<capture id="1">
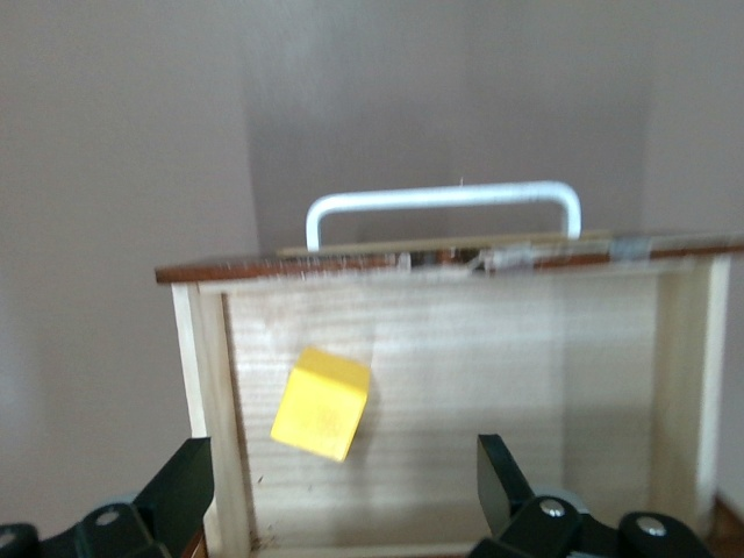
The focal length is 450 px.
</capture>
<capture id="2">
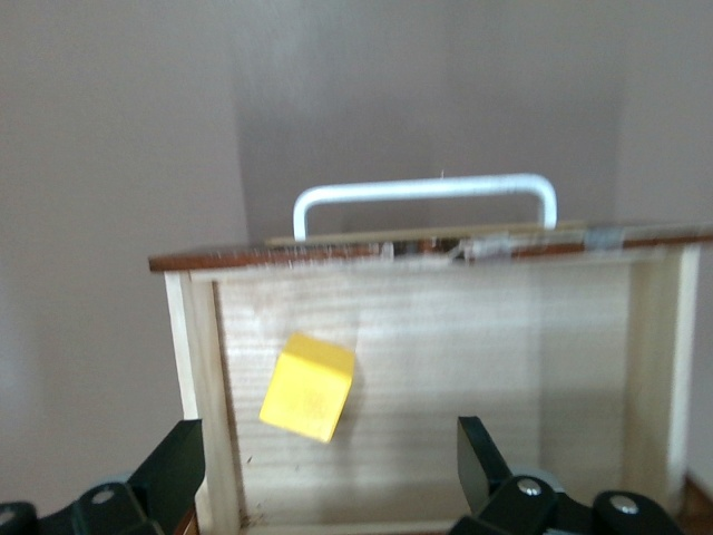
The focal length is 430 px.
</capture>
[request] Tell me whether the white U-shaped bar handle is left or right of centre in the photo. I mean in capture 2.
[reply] right
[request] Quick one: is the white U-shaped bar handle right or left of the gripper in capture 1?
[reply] right
